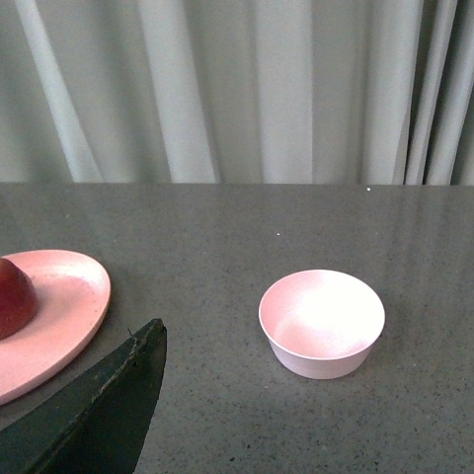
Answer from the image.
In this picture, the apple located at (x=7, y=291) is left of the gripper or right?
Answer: left
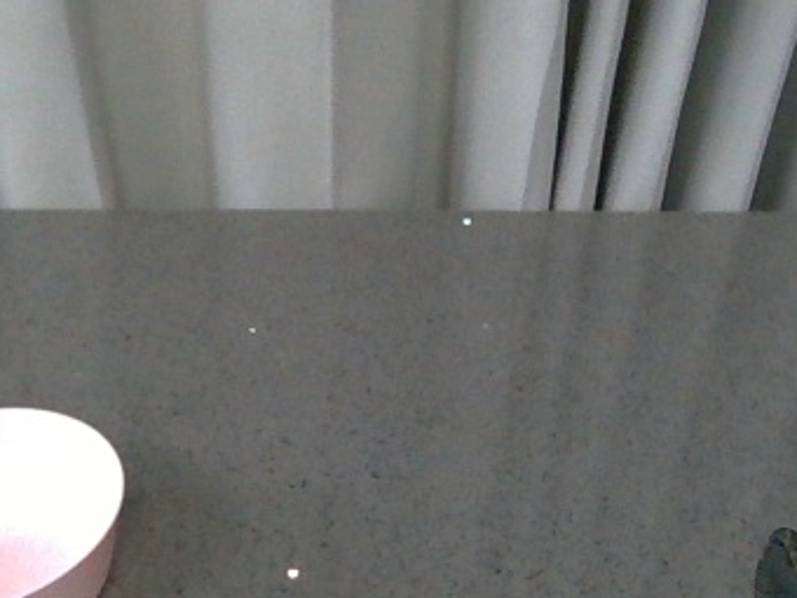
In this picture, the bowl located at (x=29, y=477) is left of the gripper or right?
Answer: left
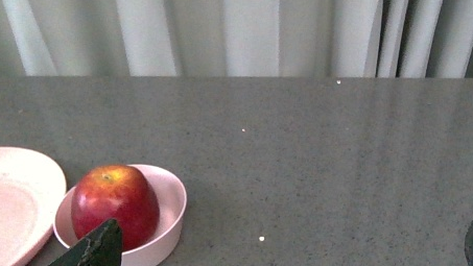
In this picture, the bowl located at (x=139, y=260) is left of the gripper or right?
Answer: left
